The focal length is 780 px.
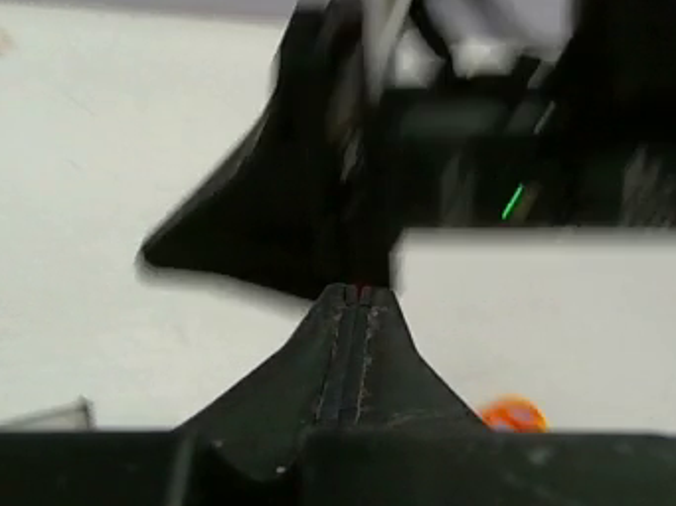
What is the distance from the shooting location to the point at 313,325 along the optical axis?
12.1 centimetres

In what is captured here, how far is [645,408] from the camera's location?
53.2 cm

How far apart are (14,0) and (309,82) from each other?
49.1cm

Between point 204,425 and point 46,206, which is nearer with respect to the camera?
point 204,425

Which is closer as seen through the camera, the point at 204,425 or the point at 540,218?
the point at 204,425

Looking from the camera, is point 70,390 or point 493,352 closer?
point 70,390

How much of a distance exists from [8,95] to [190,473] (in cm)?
57.4

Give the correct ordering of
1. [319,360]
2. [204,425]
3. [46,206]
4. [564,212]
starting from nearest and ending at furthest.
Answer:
[204,425] < [319,360] < [564,212] < [46,206]

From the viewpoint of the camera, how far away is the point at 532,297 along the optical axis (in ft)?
1.867

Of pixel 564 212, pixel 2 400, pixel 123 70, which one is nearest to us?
pixel 564 212

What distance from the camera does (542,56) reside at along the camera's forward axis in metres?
0.229

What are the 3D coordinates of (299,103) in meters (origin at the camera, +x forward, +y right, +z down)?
(0.220, -0.011, -0.042)

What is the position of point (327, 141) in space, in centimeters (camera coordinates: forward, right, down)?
(22.4, -0.3, -3.2)

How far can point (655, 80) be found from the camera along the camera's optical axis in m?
0.205

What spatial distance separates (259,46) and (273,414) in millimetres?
610

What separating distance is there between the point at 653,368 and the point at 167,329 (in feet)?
1.131

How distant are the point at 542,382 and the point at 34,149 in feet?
1.240

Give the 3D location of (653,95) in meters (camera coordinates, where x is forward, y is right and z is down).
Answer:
(0.208, 0.088, -0.044)

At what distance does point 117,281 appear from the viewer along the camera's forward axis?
1.597 ft

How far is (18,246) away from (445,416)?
0.450 metres

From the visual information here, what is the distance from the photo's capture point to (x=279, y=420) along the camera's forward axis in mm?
84

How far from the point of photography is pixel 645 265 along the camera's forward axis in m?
0.623

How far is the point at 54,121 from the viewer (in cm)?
55.1
